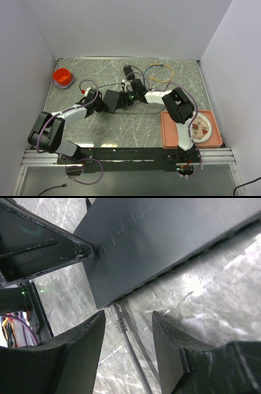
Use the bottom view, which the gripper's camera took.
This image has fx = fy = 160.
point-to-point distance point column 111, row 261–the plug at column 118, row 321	63 millimetres
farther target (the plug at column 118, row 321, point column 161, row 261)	the plug at column 118, row 321
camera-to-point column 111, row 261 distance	151 millimetres
